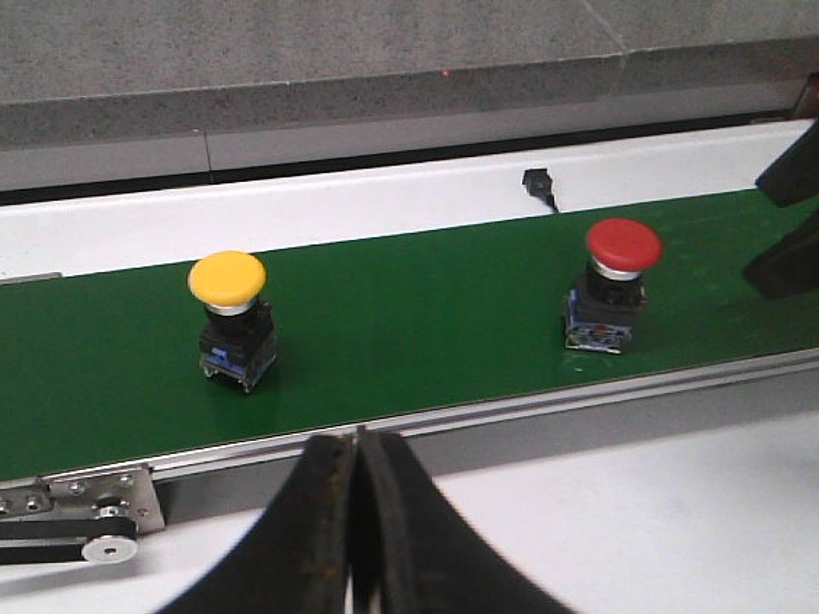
depth from camera for the red button at [623, 243] -> 0.377 m
Estimate depth: the yellow button at [229, 277]. -> 0.347 m
Could you tell me whether the yellow button at [229, 277] would fit into a gap 0.07 m wide? -> yes
I need the width of the red button at [623, 243]. -> 0.037 m
If you measured straight from the yellow button at [229, 277] to the red button at [623, 243] with a ruler, what would you get? -> 0.206 m
